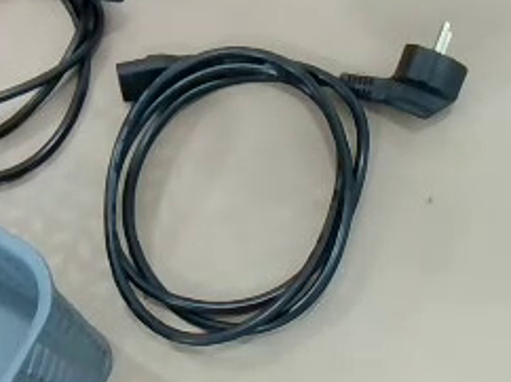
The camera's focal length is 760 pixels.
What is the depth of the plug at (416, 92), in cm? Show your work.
True size ≈ 3.5 cm
Edges: (400, 58), (429, 117)
Size in the image = √((429 - 400)² + (117 - 58)²) = 66 px
Distance from the camera = focal length · true size / size in the image = 760 · 3.5 / 66 = 40.3 cm
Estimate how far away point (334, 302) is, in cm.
39.0
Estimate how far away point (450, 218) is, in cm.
39.3
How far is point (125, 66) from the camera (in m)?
0.415
